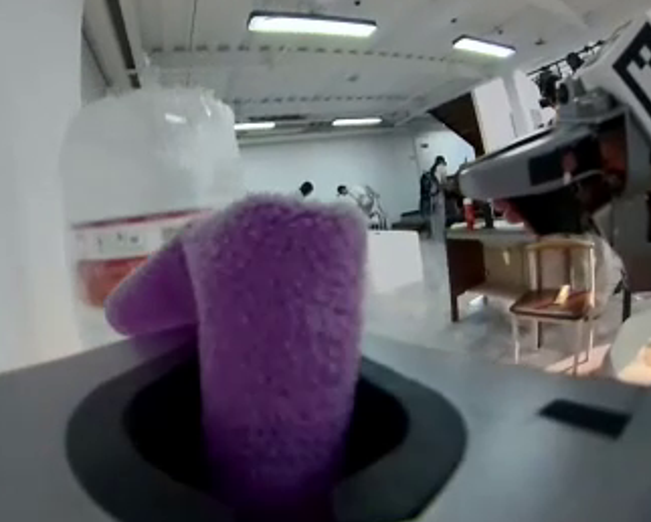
Which of these two is further from the camera: pixel 130,98, the cloth at 275,340? pixel 130,98
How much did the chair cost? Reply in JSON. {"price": null, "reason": "can't tell from the photo"}
what's the real distance pixel 518,264 to the cloth at 275,340
Measure in centimetres. Leave out the unit. 264.1
What's the depth of the point at 142,185 in this frame (centimetres)? Leave out the unit. 27.7
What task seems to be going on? Handling a purple cloth, perhaps with a gripper.
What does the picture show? A fuzzy purple object sits up close in front of a dark opening in a grey surface, with a clear plastic container behind it and a bright room with a chair, a robot arm and people in the background.
Tell me the distance between pixel 516,177 and the point at 142,185. Measure in centimetres. Leave out the unit. 34.5
